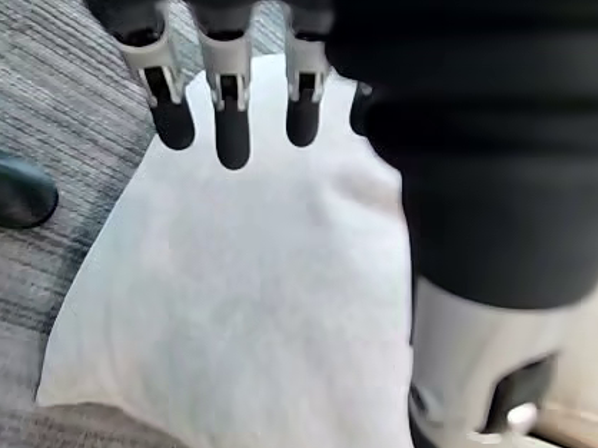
Q: what is distance between the surface at x=411, y=251 and the surface at x=547, y=246
Tell me briefly.
A: About 2.1 cm apart.
Q: ok so the surface at x=120, y=93 and the surface at x=170, y=332, which one is further away from the camera in this shot
Tell me briefly.
A: I think the surface at x=120, y=93.
Q: How far away from the viewer does the surface at x=116, y=434 sit? Tell me briefly.
A: It's 45.3 cm away.
Q: Tell me by how much the surface at x=97, y=171 is farther from the camera than the surface at x=411, y=251. Tell me briefly.
A: 38.1 cm more distance.
Q: 10 cm: is the surface at x=308, y=5 farther than that from the camera? Return a boolean.
A: false
